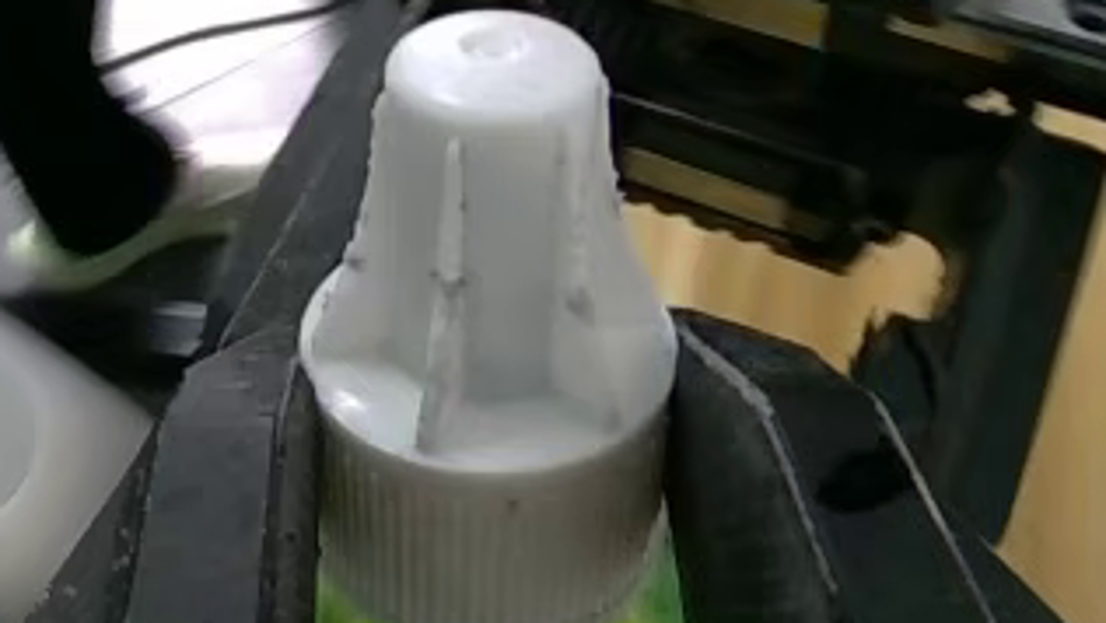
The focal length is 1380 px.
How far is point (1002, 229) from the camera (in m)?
0.125
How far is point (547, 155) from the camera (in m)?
0.078
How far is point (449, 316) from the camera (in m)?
0.082
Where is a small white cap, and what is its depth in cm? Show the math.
Location: (491, 334)
Edge pixels: (302, 356), (668, 318)
Apparent size = √((668 − 302)² + (356 − 318)²) = 368 px
Real size ≈ 2.4 cm
Depth = focal length × real size ÷ apparent size = 1380 × 2.4 ÷ 368 = 9.0 cm
